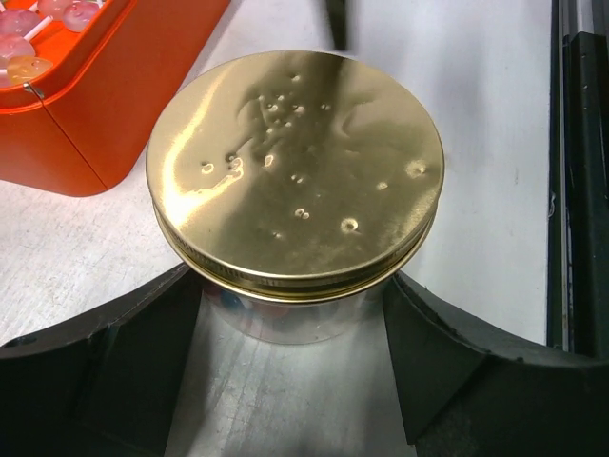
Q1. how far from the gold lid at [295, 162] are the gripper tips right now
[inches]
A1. That's about 2.5 in.

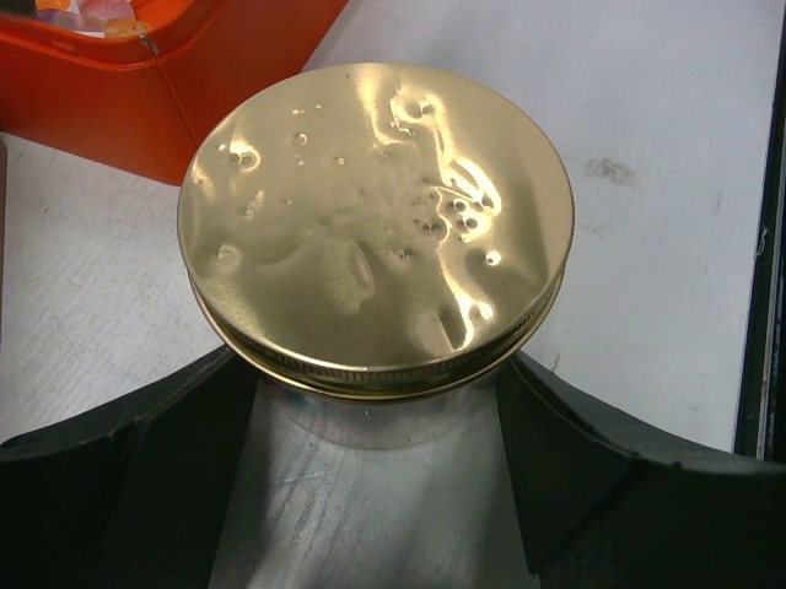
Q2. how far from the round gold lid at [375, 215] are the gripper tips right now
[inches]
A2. That's about 2.5 in.

